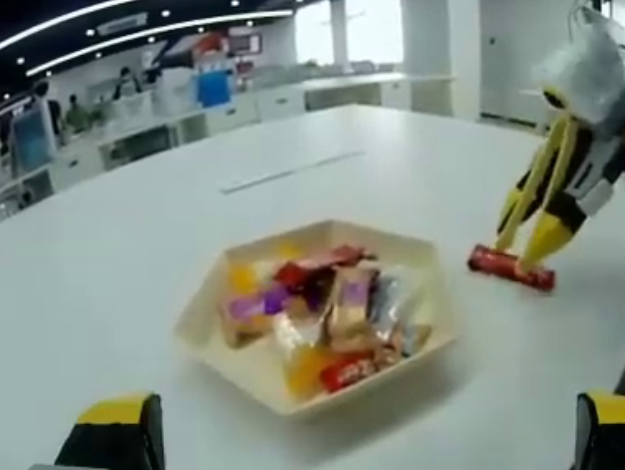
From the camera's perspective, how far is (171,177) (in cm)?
74.9

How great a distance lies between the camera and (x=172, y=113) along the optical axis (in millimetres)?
2345

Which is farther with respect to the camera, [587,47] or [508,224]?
[508,224]

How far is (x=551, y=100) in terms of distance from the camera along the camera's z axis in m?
0.218

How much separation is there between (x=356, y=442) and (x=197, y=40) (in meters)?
6.498

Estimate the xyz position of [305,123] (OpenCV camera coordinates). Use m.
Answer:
(-0.031, -0.359, 1.091)

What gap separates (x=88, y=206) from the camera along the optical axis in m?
0.687

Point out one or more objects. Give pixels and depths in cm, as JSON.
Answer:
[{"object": "big white counter", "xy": [75, 275], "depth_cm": 40.4}]

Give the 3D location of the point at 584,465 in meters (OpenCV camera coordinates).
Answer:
(0.070, 0.062, 0.056)

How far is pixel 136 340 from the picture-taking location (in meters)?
0.278

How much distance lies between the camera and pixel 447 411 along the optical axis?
181mm

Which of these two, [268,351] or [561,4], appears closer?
[268,351]

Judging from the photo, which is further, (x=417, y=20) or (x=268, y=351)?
(x=417, y=20)

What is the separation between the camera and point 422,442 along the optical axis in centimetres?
16.6

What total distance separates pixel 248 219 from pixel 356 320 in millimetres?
287

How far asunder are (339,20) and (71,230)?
6277 mm

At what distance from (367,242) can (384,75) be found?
385.4cm

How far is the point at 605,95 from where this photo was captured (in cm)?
17.5
